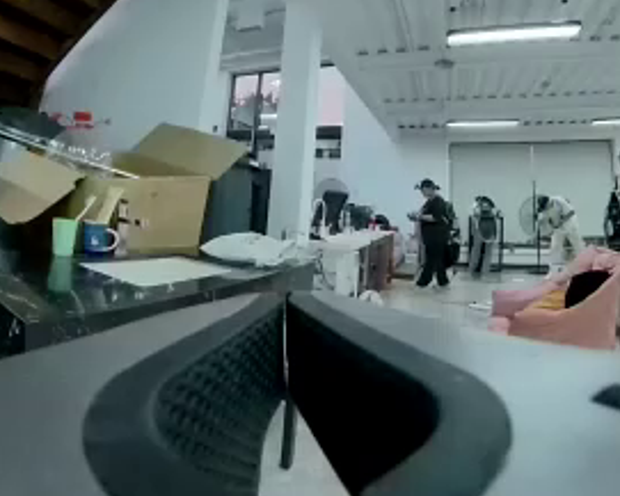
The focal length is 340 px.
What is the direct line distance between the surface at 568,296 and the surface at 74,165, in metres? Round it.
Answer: approximately 2.32 metres
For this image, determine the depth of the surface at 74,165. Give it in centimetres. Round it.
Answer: approximately 97 centimetres
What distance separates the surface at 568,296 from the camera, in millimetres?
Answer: approximately 1703 millimetres
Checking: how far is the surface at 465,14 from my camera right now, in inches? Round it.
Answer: approximately 99 inches
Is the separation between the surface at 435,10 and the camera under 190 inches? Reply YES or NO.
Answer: YES
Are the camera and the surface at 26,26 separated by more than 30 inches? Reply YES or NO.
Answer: YES
